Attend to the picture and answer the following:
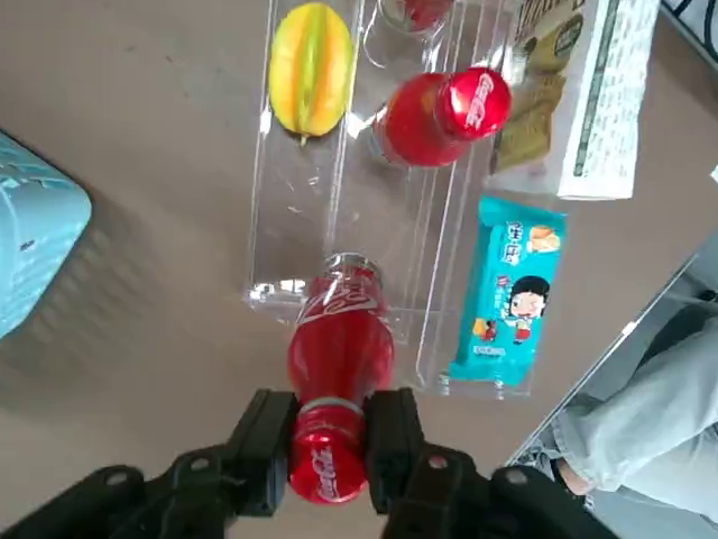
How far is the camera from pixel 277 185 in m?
0.423

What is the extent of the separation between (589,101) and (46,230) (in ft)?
1.196

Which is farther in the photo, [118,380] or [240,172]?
[118,380]

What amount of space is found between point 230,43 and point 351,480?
1.302 feet

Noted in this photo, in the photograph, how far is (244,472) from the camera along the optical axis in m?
0.105

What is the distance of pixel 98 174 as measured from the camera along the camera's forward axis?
40.5cm

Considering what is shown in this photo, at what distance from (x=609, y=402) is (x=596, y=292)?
32.0 cm

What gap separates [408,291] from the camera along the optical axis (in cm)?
46.1

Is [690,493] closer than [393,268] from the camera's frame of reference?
No

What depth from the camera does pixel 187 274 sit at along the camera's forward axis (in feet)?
1.428

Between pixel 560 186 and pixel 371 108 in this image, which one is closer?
pixel 560 186

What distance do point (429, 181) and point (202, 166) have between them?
0.221 metres

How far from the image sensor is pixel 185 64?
391 mm

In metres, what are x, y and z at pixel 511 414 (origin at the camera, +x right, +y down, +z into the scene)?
(0.175, 0.166, 0.508)

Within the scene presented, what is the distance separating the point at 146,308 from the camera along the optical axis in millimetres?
439

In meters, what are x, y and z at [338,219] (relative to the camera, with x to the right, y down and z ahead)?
(-0.024, -0.055, 0.437)

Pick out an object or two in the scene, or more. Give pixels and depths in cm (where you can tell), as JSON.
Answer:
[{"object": "red drink bottle", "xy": [340, 347]}, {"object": "larger yellow-green fruit", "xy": [309, 67], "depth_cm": 33.9}, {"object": "blue snack packet", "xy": [511, 285], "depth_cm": 27.0}, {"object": "clear rack", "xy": [304, 215]}]

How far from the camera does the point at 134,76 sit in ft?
1.277
